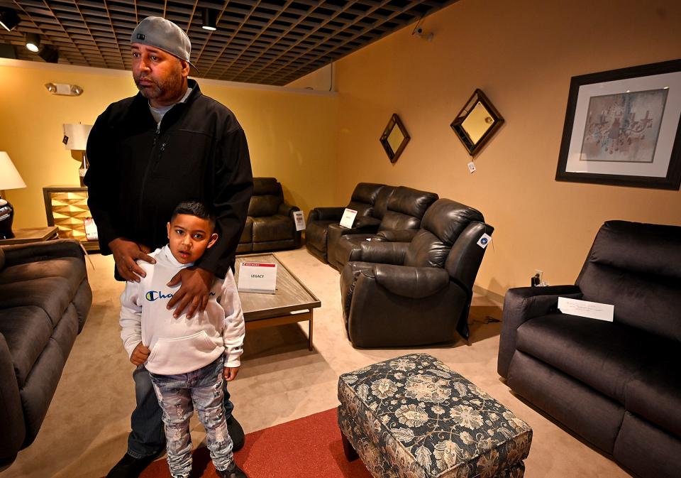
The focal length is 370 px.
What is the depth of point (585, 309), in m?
2.012
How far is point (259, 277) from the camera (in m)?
2.406
